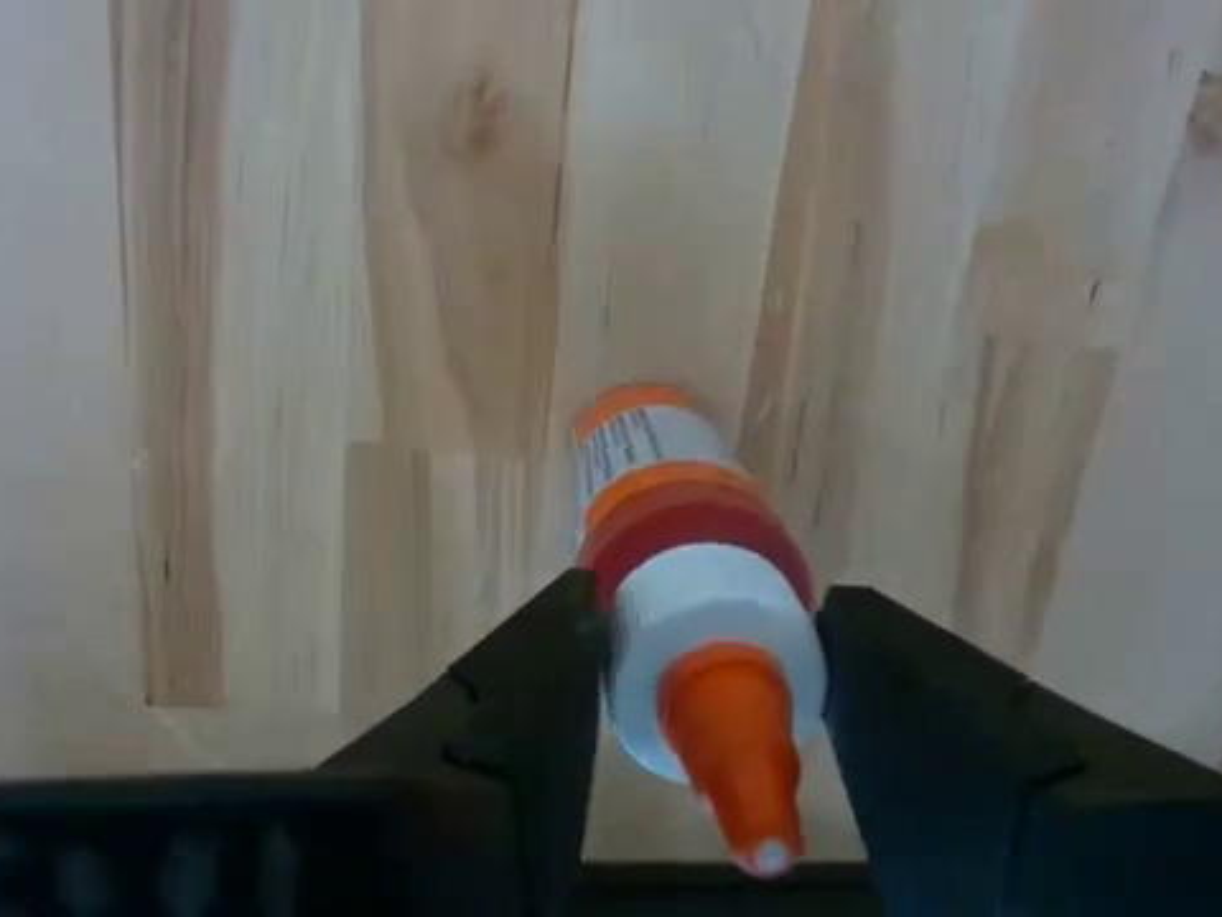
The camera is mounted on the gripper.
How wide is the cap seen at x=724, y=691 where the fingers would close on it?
The breadth of the cap seen at x=724, y=691 is about 11 mm.
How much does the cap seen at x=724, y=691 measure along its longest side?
At full length, the cap seen at x=724, y=691 measures close to 23 mm.
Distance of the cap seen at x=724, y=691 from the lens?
The cap seen at x=724, y=691 sits 86 mm from the camera.
